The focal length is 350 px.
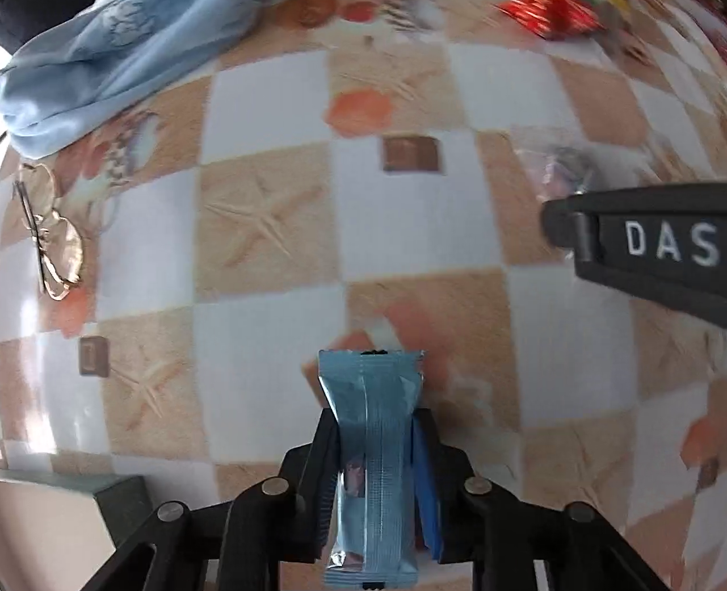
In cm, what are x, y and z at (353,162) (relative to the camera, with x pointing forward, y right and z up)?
(14.6, -0.5, 5.9)

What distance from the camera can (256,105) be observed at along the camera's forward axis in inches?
6.08

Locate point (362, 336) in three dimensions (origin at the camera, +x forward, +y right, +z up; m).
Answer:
(0.134, 0.000, -0.016)

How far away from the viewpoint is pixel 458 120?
0.489ft

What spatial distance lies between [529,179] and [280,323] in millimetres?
127

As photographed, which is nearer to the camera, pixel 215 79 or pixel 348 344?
pixel 348 344

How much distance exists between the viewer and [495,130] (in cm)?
14.8

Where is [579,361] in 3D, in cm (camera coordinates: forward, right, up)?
(12.9, 9.3, -2.7)

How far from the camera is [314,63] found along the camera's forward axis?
158mm

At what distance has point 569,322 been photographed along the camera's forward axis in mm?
132

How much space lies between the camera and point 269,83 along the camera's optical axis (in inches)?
6.17

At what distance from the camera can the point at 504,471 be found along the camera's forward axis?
0.12m

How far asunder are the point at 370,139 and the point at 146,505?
20.4 centimetres

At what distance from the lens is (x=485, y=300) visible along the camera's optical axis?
0.13 meters

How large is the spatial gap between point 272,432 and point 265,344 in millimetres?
36

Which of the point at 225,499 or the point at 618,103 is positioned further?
the point at 618,103

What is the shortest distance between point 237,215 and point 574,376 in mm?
162

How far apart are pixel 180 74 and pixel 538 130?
0.675 feet

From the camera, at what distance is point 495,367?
13.0 cm

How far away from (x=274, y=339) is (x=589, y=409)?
139 millimetres
